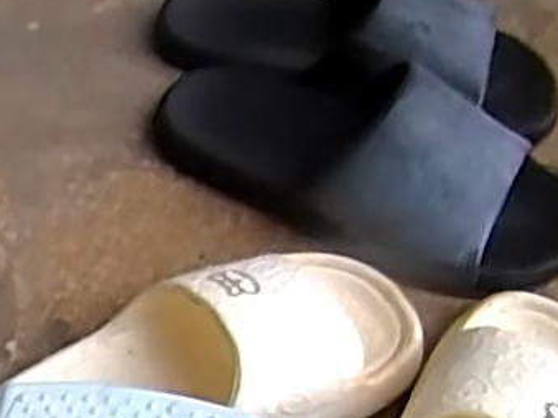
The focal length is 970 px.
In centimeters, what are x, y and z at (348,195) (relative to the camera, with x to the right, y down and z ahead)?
(3.8, -0.7, 55.0)

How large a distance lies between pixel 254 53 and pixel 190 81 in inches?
1.92

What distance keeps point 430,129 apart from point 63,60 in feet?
0.896

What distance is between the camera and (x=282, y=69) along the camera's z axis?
64.3 cm

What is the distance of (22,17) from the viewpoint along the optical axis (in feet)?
2.286

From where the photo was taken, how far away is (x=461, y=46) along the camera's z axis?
1.980ft

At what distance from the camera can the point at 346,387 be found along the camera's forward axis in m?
0.491

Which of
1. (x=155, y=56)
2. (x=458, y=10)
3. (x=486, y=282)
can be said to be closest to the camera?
(x=486, y=282)

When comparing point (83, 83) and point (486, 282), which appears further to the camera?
point (83, 83)

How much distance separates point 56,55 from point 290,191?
0.222 m

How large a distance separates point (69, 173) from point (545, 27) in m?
0.350

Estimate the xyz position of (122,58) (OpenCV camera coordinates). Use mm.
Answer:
(-110, -106, 683)

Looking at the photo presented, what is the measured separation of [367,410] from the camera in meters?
0.506

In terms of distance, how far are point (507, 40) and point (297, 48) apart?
143mm

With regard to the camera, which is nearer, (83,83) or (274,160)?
(274,160)

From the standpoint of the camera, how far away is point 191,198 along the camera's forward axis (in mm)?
605

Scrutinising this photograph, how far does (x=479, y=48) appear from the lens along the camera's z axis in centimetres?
60.6

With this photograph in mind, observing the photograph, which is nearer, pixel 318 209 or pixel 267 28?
pixel 318 209

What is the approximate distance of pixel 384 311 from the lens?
537 mm

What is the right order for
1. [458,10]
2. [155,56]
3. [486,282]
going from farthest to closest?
[155,56] > [458,10] > [486,282]

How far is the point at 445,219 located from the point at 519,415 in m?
0.139

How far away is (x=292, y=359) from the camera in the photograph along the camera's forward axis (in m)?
0.471

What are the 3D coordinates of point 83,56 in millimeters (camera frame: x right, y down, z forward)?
(-138, -107, 680)
